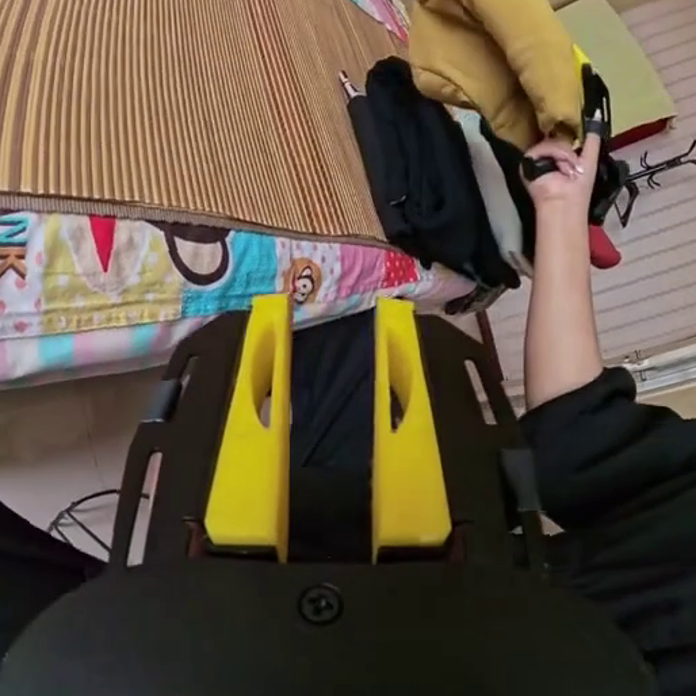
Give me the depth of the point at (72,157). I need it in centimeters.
22
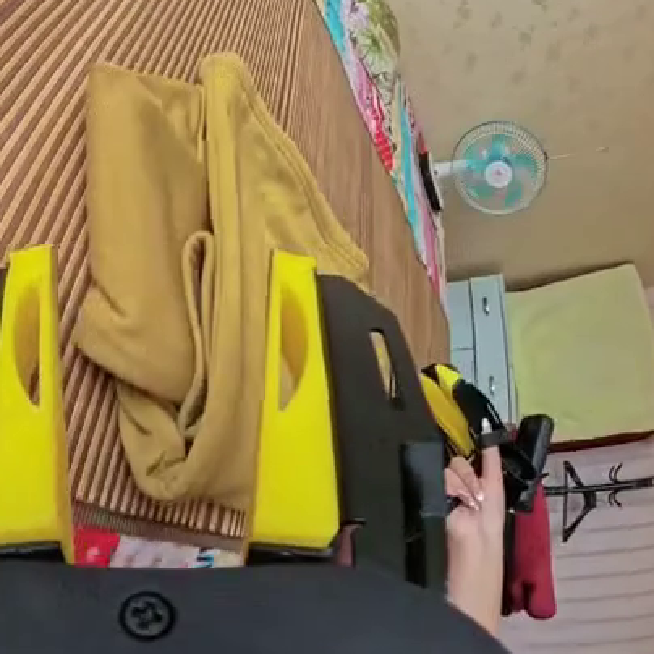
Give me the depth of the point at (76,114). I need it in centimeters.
22
